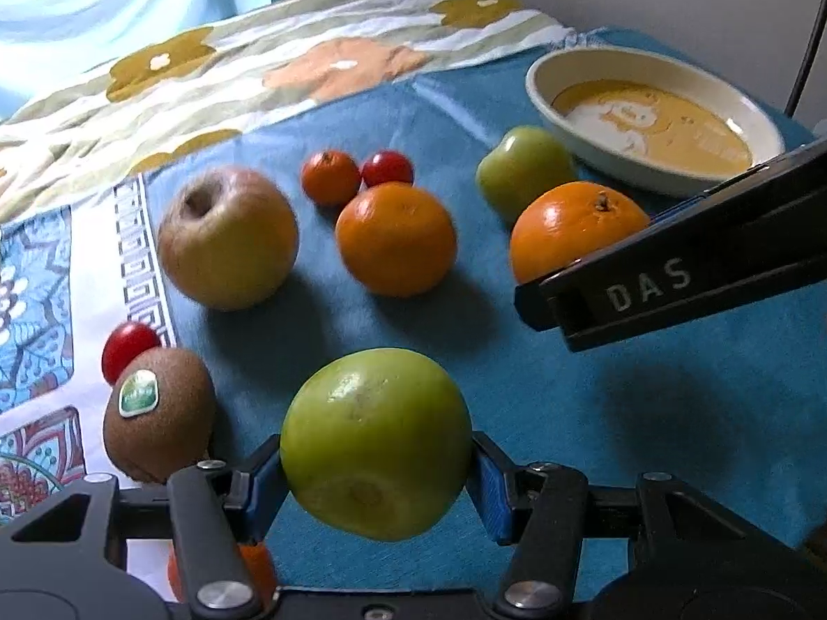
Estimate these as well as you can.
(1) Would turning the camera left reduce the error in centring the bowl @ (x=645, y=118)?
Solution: No.
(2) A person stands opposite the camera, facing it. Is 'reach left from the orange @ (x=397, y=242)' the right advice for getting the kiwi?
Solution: No.
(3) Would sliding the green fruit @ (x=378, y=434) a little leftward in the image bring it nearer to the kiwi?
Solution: Yes.
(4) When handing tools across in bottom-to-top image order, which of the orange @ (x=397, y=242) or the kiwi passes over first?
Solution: The kiwi.
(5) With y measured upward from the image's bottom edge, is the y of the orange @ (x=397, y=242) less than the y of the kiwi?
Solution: No.
